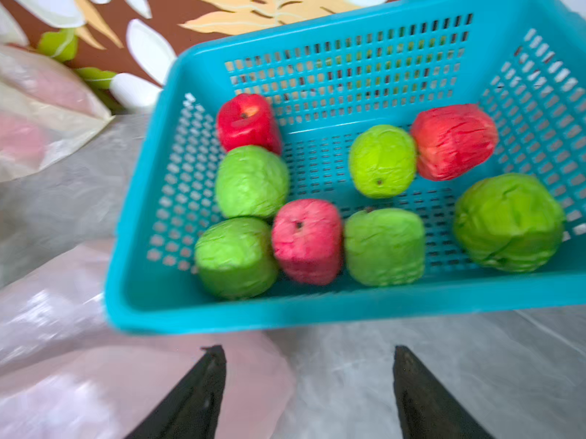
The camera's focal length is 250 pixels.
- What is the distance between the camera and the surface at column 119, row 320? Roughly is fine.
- 0.15 metres.
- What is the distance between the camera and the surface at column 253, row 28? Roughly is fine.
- 0.31 metres.
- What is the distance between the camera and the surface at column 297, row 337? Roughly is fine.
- 0.22 metres.
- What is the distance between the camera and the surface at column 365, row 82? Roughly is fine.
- 0.27 metres.
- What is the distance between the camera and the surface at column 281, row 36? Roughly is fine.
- 0.25 metres.
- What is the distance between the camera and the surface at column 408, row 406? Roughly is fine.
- 0.08 metres.
